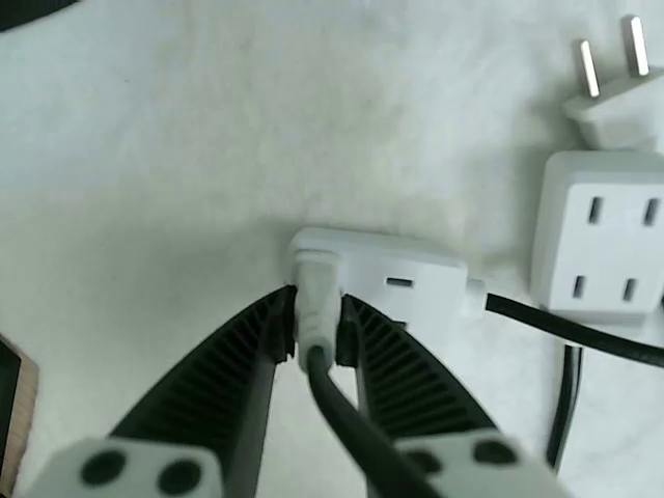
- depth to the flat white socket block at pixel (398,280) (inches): 6
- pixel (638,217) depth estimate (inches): 5
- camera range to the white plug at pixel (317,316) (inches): 5
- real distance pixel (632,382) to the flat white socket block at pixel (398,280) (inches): 3
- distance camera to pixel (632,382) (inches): 6
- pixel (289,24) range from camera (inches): 5
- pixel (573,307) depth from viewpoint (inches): 5
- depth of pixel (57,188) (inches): 5
